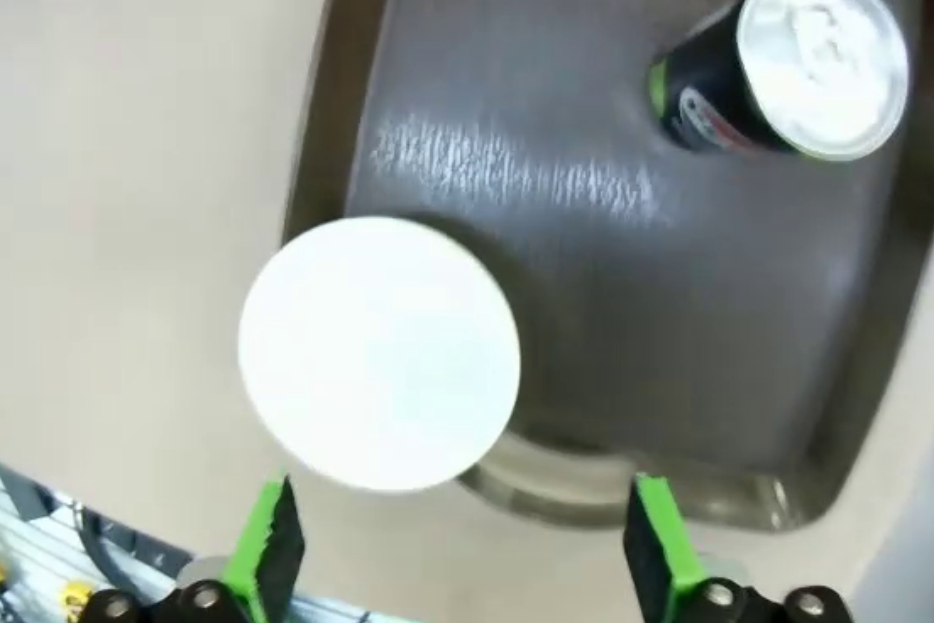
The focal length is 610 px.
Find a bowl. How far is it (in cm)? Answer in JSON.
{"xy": [378, 352], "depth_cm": 23.6}
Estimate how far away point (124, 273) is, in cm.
30.3
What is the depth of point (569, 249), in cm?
26.4
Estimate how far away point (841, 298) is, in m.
0.25
